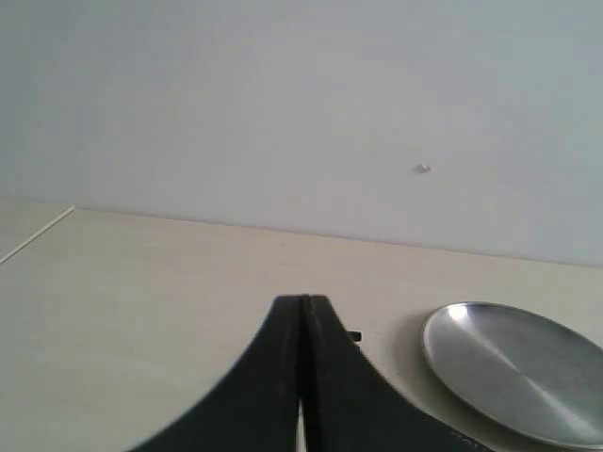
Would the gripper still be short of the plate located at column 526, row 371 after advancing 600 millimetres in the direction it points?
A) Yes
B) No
B) No
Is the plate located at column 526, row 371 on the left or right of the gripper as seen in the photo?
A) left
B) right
B) right
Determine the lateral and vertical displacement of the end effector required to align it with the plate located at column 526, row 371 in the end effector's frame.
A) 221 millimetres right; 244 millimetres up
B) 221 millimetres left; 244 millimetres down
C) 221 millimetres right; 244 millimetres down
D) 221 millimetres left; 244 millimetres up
C) 221 millimetres right; 244 millimetres down
